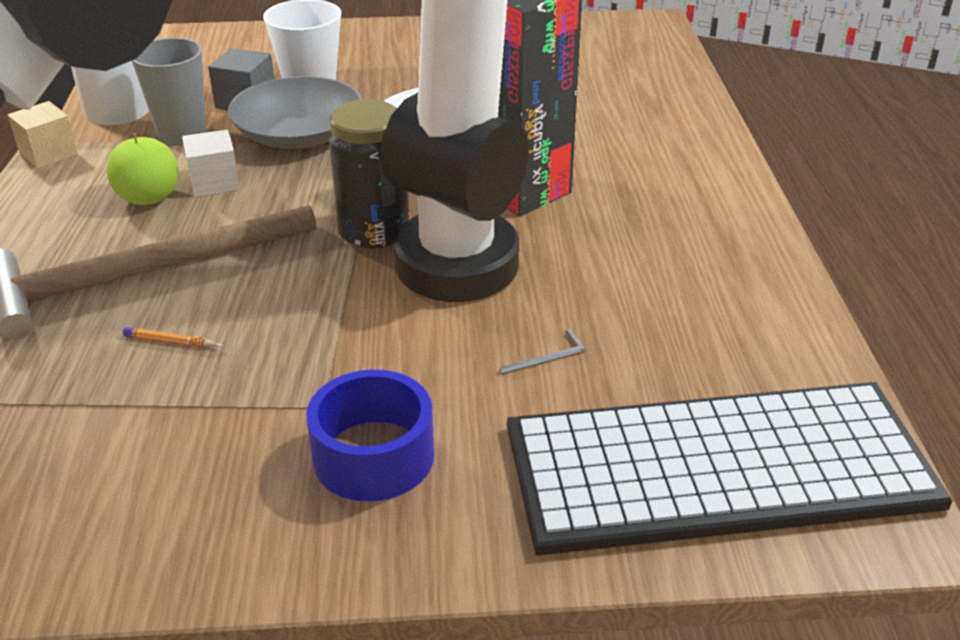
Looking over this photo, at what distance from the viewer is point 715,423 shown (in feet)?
2.697

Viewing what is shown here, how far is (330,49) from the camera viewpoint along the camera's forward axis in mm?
1287

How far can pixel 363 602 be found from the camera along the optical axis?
713 mm

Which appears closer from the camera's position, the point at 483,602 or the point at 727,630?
the point at 483,602

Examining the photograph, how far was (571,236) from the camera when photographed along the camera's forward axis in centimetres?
105.9

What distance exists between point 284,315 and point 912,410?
1.555 m

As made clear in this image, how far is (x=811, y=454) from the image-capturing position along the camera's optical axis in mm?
800

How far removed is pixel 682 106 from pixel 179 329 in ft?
2.166

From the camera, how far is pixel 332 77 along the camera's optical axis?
1319 mm

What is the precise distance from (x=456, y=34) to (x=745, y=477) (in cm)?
40.7

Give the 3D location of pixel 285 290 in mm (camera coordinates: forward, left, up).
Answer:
(987, 179, 27)

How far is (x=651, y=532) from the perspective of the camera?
74.3 cm

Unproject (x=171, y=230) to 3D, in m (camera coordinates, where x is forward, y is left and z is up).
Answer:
(1.068, 0.306, 0.089)

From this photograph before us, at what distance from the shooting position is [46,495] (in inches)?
31.11

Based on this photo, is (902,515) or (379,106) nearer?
(902,515)

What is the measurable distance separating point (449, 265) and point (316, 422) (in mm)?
236

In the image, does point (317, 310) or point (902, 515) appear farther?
point (317, 310)
